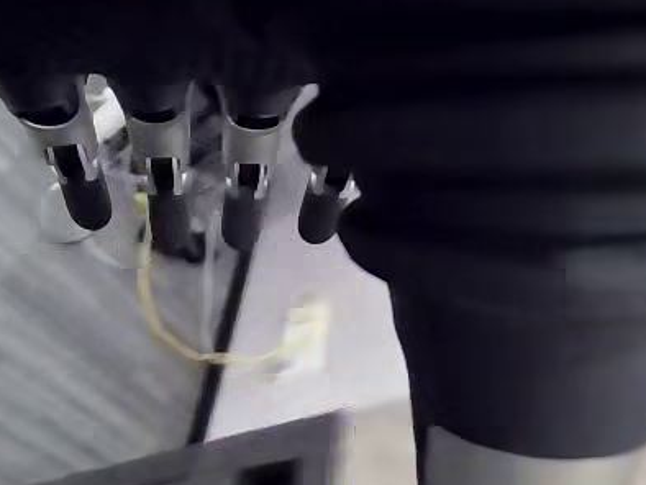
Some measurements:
In three-dimensional space, how far apart are the surface at x=22, y=446 and the wall socket @ x=300, y=338? Report lengths in cm. Answer in a sentence.
The straight-line distance between the surface at x=22, y=446 and the wall socket @ x=300, y=338 is 51.4 cm.
Out of the surface at x=304, y=125 and the surface at x=22, y=446, which is closer in? Answer in a sentence.
Between the surface at x=304, y=125 and the surface at x=22, y=446, the one more in the foreground is the surface at x=304, y=125.
Need depth of the wall socket @ x=300, y=338 from the camera. Report lengths in cm. Answer in a sentence.
The camera is separated from the wall socket @ x=300, y=338 by 87.8 cm.
In three-dimensional space, how far apart are the surface at x=307, y=307 and the surface at x=7, y=149? Report lengths in cm. Reply in plain English.
Straight-line distance, the surface at x=307, y=307 to the surface at x=7, y=149: 66.2 cm.
I need to know if the surface at x=7, y=149 is closer than 150 cm to the camera. Yes or no?
yes
